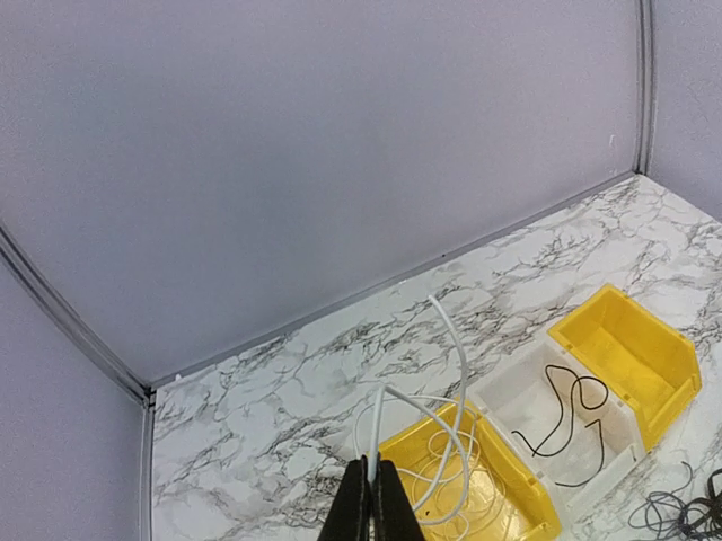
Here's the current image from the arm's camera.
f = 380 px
the surface at [624, 150] compared to the surface at [370, 52], nearer:
surface at [370, 52]
lens-to-surface at [411, 89] distance (cm):
49.7
the surface at [608, 214] distance from lens (cm):
61.9
the surface at [489, 458] camera depth (cm):
35.7
farther one between the surface at [235, 496] and the surface at [679, 167]:
surface at [679, 167]
